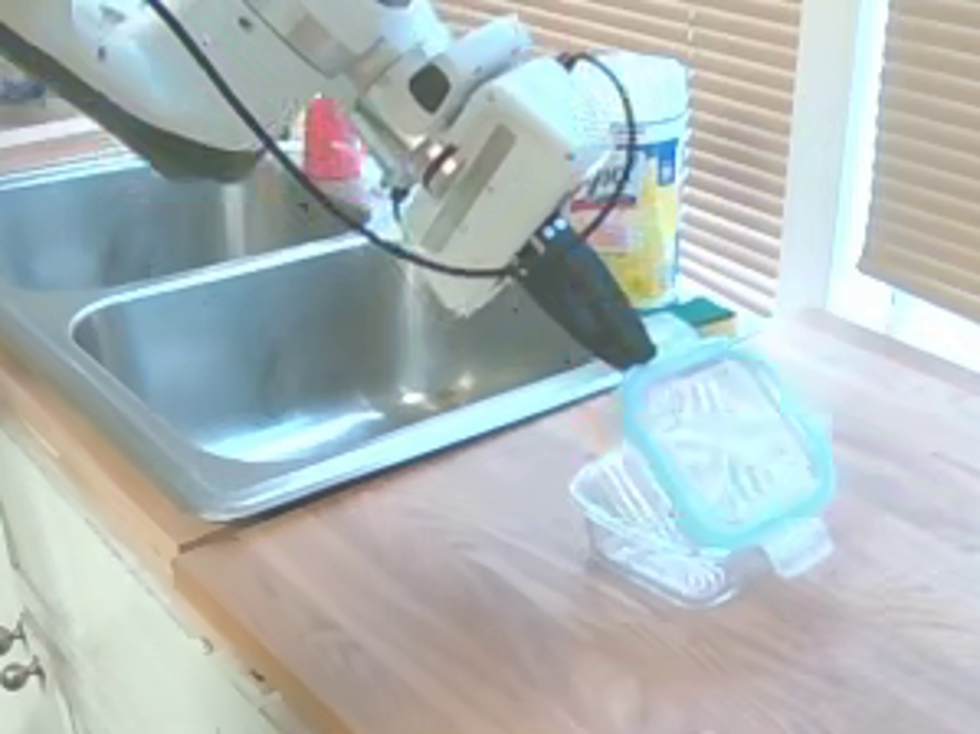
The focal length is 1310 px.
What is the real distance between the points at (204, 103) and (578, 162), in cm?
20.1
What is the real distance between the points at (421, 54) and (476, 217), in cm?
10.0
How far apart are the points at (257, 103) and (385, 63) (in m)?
0.094
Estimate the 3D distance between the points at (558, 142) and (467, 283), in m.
0.155
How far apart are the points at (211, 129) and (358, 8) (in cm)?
10.2
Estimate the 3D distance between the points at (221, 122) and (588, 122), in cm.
19.8
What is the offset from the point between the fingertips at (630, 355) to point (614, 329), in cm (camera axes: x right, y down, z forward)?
-1.1, -1.5, -1.4
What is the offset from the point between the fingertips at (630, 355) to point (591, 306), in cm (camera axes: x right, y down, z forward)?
-2.4, -2.8, -1.9
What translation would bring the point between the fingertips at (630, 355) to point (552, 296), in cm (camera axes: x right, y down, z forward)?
-4.8, -3.6, 0.0
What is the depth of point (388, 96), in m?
0.760
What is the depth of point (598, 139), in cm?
72.3
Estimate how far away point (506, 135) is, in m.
0.741
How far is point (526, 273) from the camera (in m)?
0.807
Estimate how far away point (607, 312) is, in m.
0.789
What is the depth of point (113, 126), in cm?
66.7
